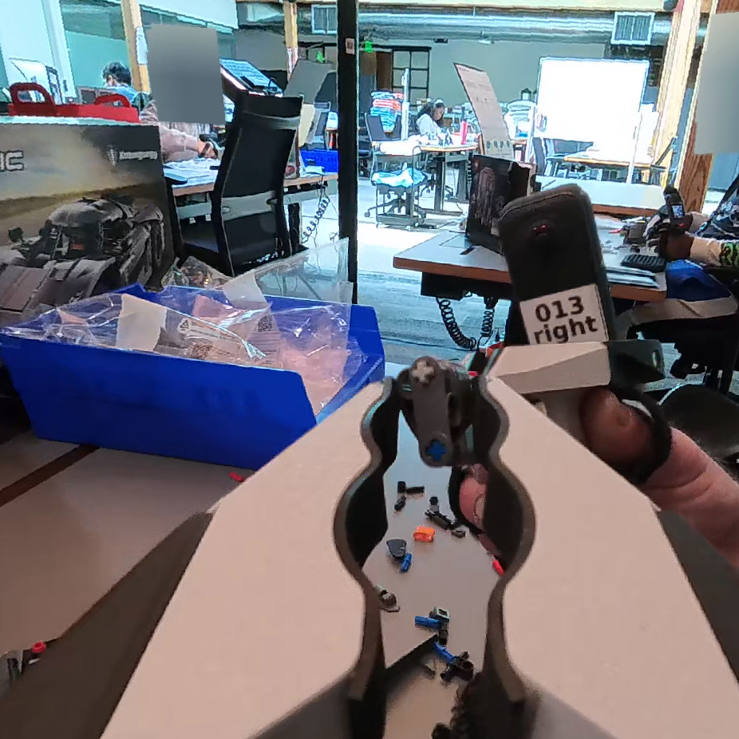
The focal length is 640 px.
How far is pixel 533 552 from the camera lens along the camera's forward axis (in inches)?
3.25

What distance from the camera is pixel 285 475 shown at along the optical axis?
0.103 meters

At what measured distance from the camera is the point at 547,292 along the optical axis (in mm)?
319

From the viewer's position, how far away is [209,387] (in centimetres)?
54.4

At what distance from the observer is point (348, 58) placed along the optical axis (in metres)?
1.612

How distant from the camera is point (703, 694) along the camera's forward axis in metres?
0.061
